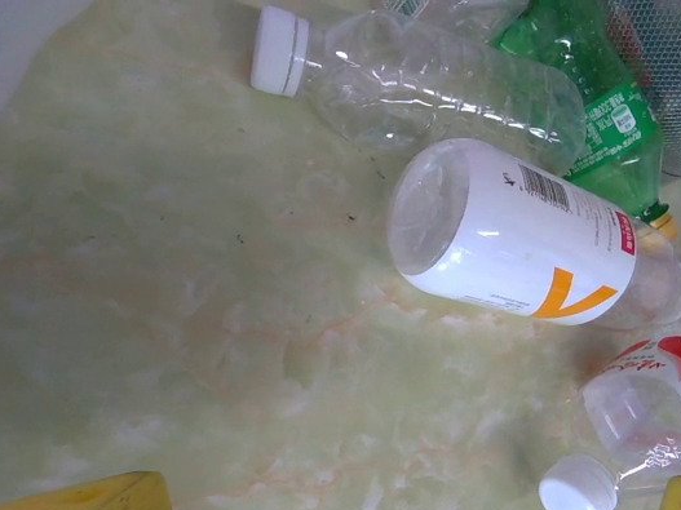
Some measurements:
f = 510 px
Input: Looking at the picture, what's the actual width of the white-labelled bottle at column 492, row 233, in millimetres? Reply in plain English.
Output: A grasp on the white-labelled bottle at column 492, row 233 requires a jaw opening of about 61 millimetres.
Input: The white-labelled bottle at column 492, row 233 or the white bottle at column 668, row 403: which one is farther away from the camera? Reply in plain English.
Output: Of the pair the white-labelled bottle at column 492, row 233 and the white bottle at column 668, row 403, the one farther out is the white bottle.
